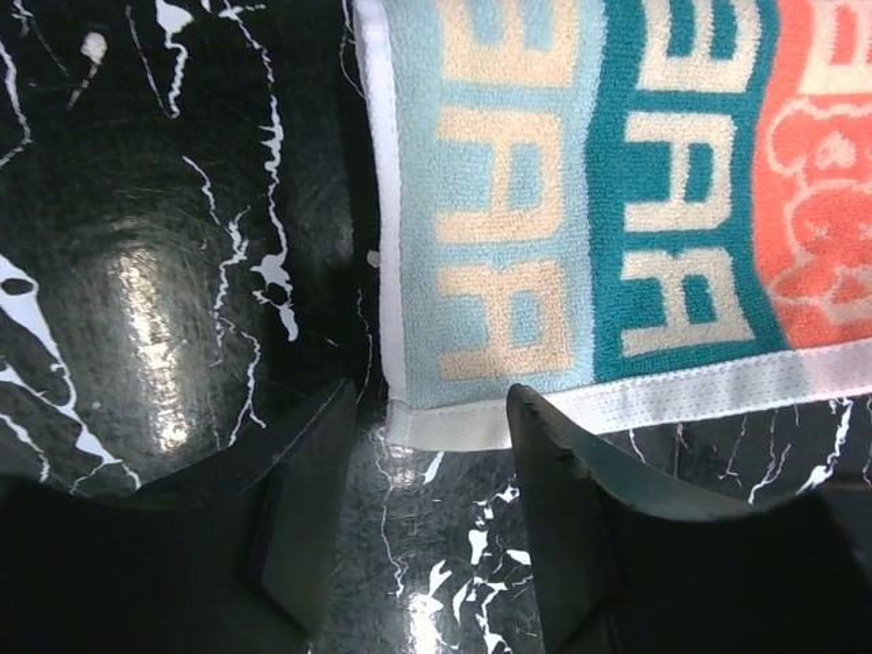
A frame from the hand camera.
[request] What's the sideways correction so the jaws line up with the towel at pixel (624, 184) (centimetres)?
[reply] 5.8 right
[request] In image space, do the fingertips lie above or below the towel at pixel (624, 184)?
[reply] below
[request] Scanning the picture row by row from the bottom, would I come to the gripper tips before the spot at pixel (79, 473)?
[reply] no
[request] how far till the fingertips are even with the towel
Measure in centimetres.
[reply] 5.6
